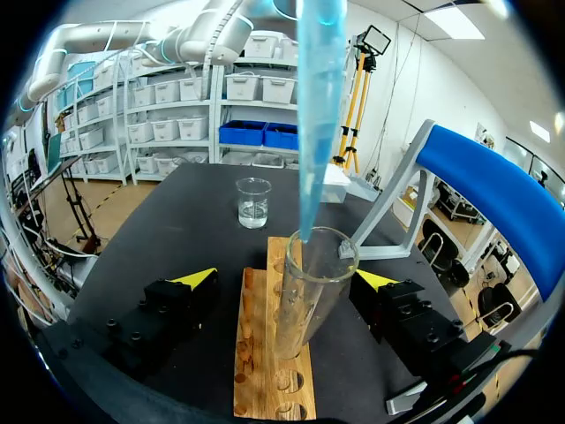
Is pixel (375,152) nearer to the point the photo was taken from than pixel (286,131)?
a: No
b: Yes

a

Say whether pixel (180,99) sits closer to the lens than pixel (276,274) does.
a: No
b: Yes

a

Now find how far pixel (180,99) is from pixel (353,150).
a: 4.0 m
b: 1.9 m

b

